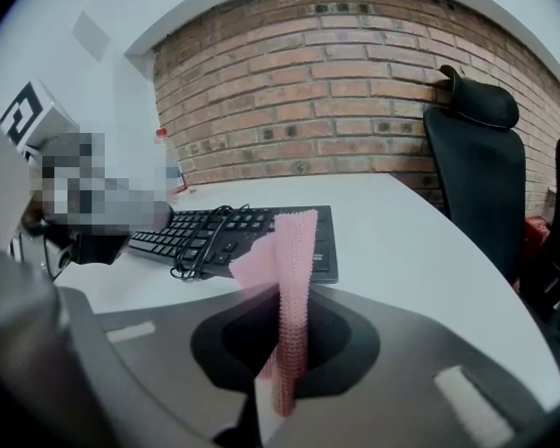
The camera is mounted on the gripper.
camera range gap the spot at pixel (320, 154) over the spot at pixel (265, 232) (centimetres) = 26
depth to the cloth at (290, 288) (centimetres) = 8
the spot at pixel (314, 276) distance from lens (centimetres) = 12
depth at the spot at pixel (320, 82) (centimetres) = 33
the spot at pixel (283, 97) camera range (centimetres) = 38
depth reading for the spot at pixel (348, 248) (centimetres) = 18
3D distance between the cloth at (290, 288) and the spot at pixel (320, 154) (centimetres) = 46
